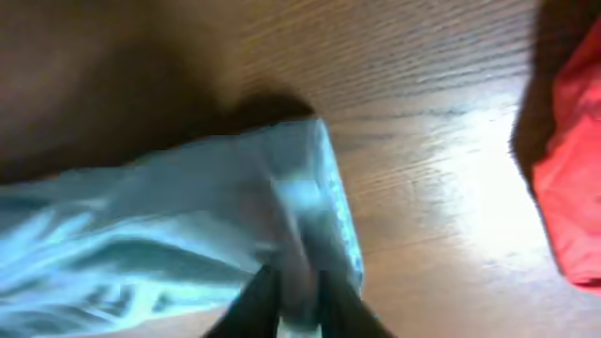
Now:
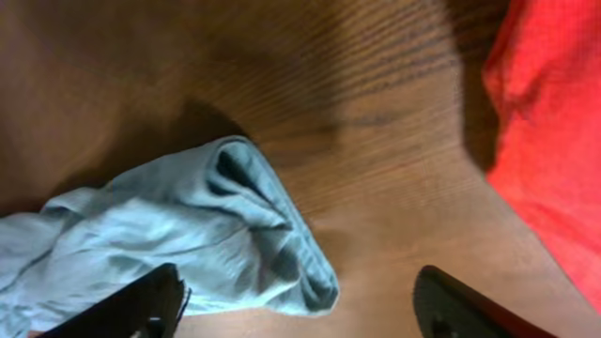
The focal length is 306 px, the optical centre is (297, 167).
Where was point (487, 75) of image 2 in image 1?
[562, 84]
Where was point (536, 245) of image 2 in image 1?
[540, 228]
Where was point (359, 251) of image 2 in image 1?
[391, 236]
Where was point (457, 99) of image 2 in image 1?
[519, 102]
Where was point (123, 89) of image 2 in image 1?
[173, 47]
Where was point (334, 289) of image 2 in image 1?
[359, 274]
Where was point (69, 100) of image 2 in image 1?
[82, 50]
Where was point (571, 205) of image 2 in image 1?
[581, 193]
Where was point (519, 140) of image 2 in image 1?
[575, 138]
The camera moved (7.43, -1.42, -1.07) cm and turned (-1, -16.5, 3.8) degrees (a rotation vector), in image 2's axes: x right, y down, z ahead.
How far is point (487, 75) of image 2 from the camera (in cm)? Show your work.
Same point in image 1: (562, 84)
Lens distortion: small
With the camera's turn undone = (562, 84) rotated by (1, 16.5, -3.8) degrees = (768, 15)
Shift in x = 768 − 487 = 281 px
Pixels from centre = 768 − 297 = 471 px
Depth = (focal length × move right − pixels from centre × move ahead) / shift = (306 × 7.43 − 471 × (-1.07)) / 281 = (2273.58 − (-503.97)) / 281 = 2777.55 / 281 = 9.9 cm
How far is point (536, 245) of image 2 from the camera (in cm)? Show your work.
Same point in image 1: (540, 228)
Lens distortion: small
With the camera's turn undone = (540, 228) rotated by (1, 16.5, -3.8) degrees = (737, 218)
Shift in x = 737 − 536 = 201 px
Pixels from centre = 737 − 297 = 440 px
Depth = (focal length × move right − pixels from centre × move ahead) / shift = (306 × 7.43 − 440 × (-1.07)) / 201 = (2273.58 − (-470.8)) / 201 = 2744.38 / 201 = 13.7 cm
